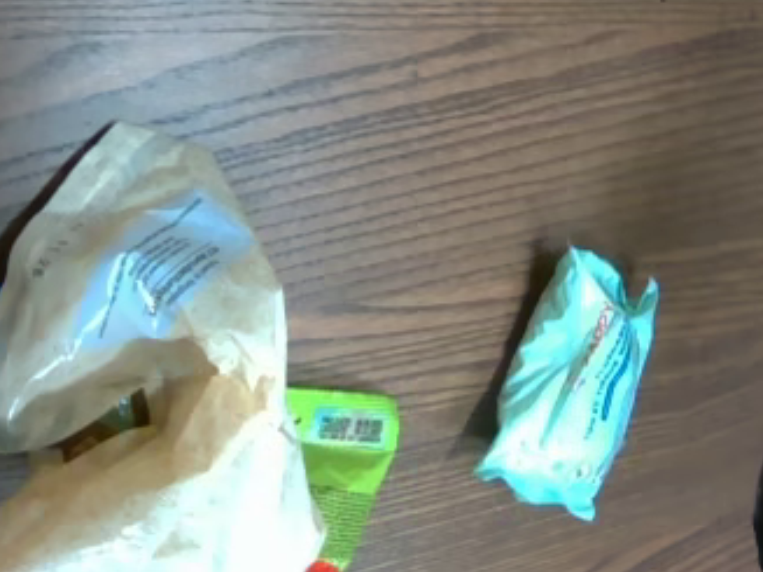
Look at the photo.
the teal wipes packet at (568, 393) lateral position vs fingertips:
right: 103 mm
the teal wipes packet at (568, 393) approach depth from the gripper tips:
205 mm
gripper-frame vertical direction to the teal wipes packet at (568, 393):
down
